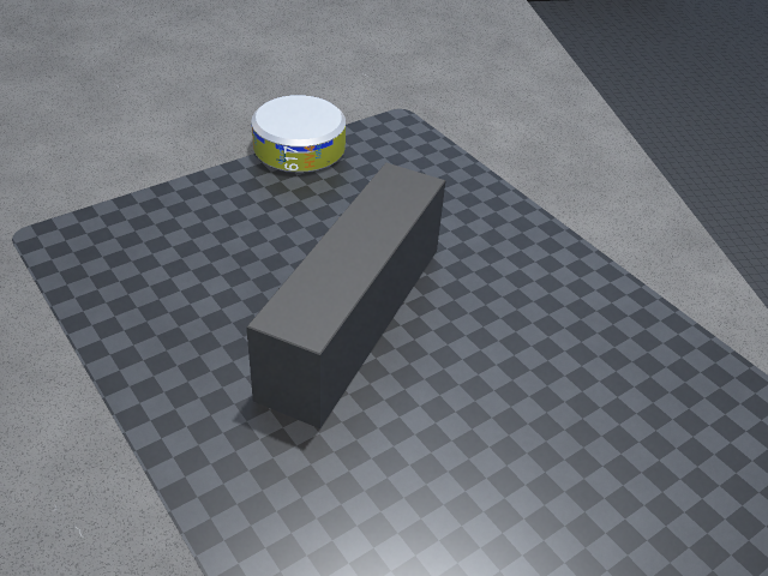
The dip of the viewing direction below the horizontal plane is 42°.
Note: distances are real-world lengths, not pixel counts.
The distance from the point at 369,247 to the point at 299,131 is 0.212 m.
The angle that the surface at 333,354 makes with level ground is 90°.
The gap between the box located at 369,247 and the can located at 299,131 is 0.100 m.
